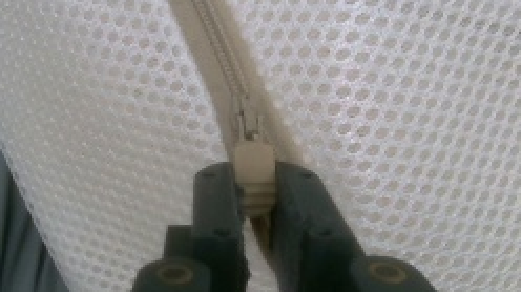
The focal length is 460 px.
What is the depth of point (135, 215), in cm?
11.5
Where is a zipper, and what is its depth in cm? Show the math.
Location: (217, 47)
Endpoints: (200, 71), (249, 52)
Apparent size = √((249 - 200)² + (71 - 52)²) = 53 px
Actual size ≈ 1.2 cm
Depth = focal length × actual size / apparent size = 460 × 1.2 / 53 = 10.4 cm
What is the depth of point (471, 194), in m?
0.133
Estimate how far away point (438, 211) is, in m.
0.133
